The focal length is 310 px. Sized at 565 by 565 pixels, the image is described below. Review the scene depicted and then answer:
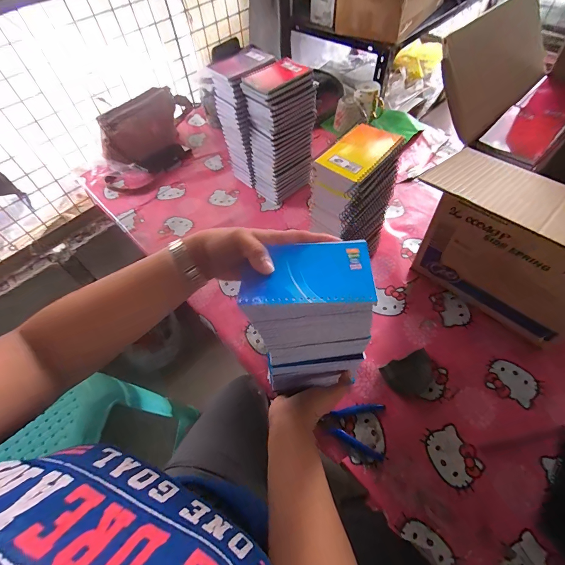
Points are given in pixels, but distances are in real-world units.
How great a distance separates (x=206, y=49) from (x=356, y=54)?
2.442 feet

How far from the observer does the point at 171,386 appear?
4.040 ft

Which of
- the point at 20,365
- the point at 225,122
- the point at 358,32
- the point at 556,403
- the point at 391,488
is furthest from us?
the point at 358,32

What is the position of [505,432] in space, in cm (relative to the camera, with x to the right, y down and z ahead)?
(36.0, 24.2, 50.0)

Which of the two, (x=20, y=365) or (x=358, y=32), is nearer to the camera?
(x=20, y=365)

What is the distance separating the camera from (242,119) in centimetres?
72.3

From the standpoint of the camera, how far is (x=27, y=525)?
205 mm

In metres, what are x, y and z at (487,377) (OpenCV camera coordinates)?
(0.363, 0.168, 0.550)

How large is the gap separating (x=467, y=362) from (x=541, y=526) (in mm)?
236

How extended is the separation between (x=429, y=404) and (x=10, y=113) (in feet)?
3.87

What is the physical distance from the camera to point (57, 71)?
83.8cm

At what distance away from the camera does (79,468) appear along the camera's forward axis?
9.99 inches

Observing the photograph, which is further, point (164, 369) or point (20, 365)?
point (164, 369)

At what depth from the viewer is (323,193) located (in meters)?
0.52

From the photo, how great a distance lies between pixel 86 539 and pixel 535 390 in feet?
2.14

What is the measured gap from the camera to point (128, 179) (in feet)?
2.99

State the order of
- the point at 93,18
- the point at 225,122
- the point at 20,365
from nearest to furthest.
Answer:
the point at 20,365 → the point at 225,122 → the point at 93,18

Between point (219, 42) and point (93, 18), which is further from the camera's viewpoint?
point (219, 42)

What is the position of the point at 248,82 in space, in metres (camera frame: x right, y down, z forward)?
(-0.069, -0.406, 0.630)

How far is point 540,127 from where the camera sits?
19.22 inches

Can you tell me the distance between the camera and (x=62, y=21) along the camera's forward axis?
0.79 meters

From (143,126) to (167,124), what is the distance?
3.13 inches

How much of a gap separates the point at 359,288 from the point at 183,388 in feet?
3.66
